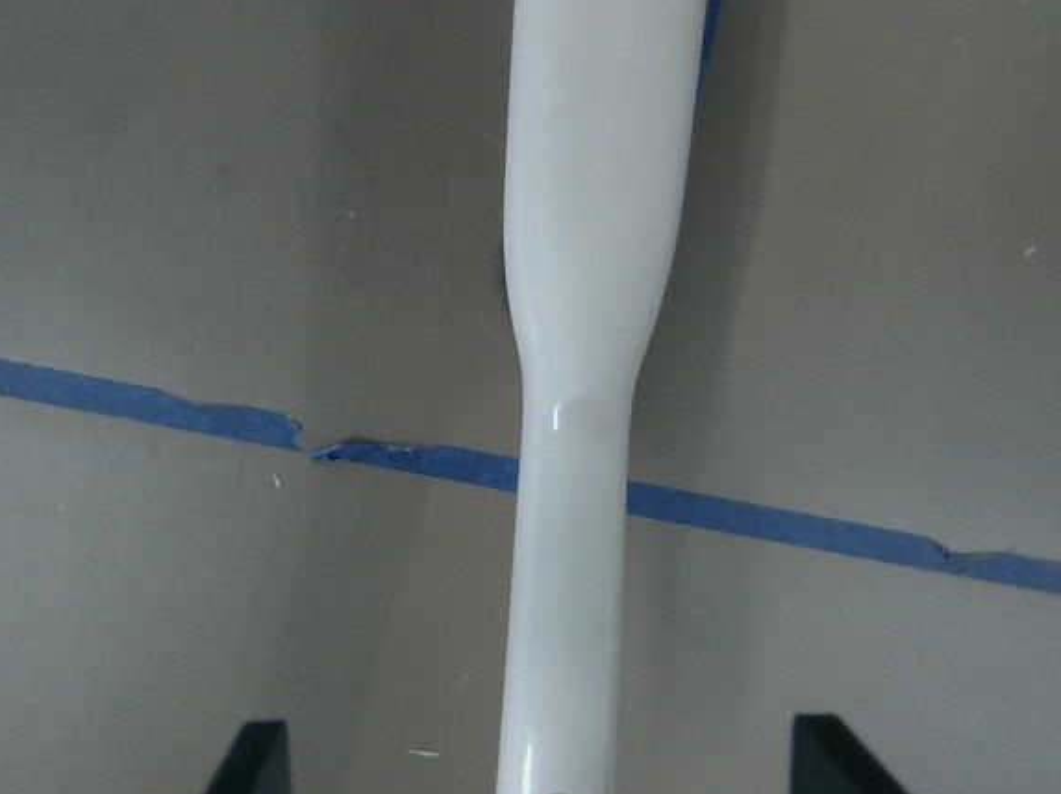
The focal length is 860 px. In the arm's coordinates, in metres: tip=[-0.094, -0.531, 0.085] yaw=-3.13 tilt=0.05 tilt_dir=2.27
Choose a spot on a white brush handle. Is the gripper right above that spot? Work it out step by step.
White brush handle: at (606, 54)
Where the gripper would land: (531, 715)
Offset right in the picture ≈ 0.018 m
Offset up in the picture ≈ 0.131 m
Picture right, in the arm's axes = (cos(yaw), sin(yaw)) = (cos(-3.13), sin(-3.13)) = (-1.000, -0.012)
Picture up, in the arm's axes = (-sin(yaw), cos(yaw)) = (0.012, -1.000)
Move = offset right × picture right + offset up × picture up = 0.018 × (-1.000, -0.012) + 0.131 × (0.012, -1.000) = (-0.016, -0.131) m
Goal = tip + move = (-0.094, -0.531) + (-0.016, -0.131) = (-0.110, -0.662) m
Distance to move = √((-0.016)² + (-0.131)²) = 0.132 m
Lined up (within 0.02 m)? 0.132 ≥ 0.02, so no
